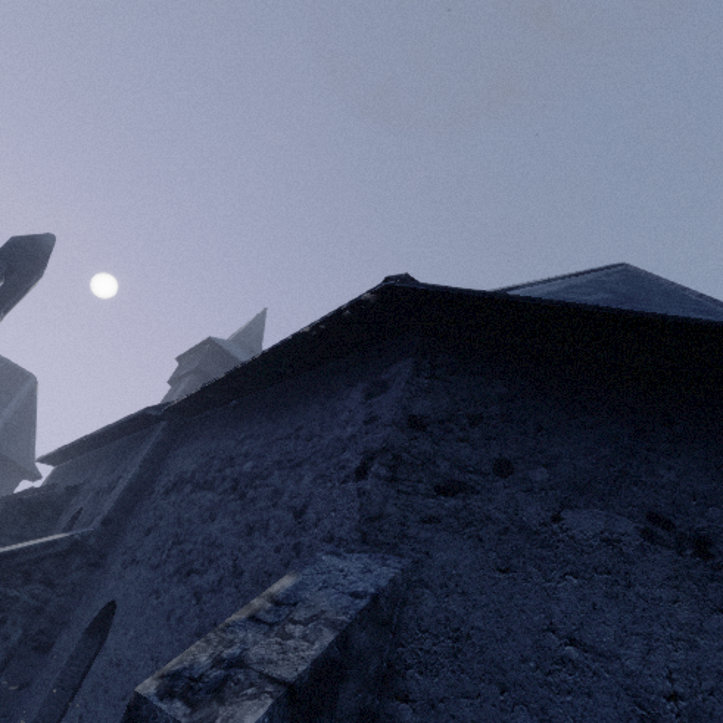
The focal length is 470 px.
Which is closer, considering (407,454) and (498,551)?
(498,551)

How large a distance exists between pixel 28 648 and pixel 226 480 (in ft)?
13.6

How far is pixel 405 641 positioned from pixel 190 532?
3453mm

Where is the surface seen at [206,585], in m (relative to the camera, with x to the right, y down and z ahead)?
(-1.52, 2.19, 4.45)

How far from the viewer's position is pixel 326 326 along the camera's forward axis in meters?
4.73

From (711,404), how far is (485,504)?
1.90m

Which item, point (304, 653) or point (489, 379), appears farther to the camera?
point (489, 379)

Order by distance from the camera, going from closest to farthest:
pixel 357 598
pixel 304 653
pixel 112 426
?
pixel 304 653, pixel 357 598, pixel 112 426

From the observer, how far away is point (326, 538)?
3603 millimetres

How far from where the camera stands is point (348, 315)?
14.7ft

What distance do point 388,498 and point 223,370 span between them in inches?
816

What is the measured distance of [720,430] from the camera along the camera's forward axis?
3.59 meters

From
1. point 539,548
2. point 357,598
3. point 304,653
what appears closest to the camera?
point 304,653

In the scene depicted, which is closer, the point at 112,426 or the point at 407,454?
the point at 407,454

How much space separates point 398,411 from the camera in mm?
3995

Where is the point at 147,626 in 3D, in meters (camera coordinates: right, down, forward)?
(-2.28, 2.83, 4.80)

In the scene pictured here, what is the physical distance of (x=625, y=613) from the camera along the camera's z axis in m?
2.95

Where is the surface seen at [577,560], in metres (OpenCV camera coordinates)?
(1.40, 1.31, 3.16)

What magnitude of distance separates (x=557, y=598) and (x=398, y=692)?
115 centimetres

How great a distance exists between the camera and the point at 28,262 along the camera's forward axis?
1470cm

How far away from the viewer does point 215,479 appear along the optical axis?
5946 mm

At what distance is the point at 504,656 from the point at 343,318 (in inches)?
116

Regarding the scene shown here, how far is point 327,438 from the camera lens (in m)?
4.54
